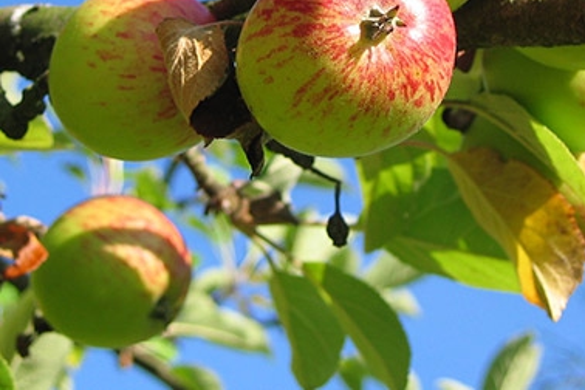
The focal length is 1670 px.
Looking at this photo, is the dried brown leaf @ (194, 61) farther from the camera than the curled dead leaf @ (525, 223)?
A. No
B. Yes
A
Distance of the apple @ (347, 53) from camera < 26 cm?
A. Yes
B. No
B
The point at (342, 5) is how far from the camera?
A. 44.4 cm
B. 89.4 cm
A
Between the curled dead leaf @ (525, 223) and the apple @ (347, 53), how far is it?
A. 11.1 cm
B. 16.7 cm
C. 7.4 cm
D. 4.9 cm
B
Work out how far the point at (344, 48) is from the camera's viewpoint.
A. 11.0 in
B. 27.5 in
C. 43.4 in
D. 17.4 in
D
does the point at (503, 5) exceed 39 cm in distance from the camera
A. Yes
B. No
A
